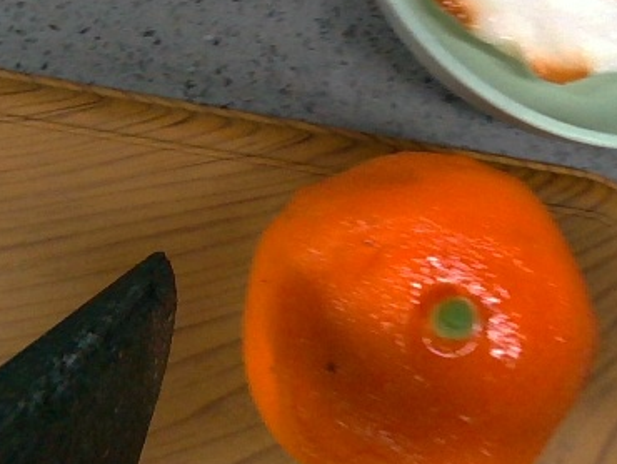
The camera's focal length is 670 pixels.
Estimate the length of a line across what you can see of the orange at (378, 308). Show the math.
Real span: about 6.6 cm
Opposite edges: (255, 251), (574, 400)
Apparent span = sqrt((574 - 255)^2 + (400 - 251)^2) = 352 px
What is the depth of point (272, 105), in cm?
18.7
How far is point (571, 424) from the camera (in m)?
0.17
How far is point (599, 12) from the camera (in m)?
0.18
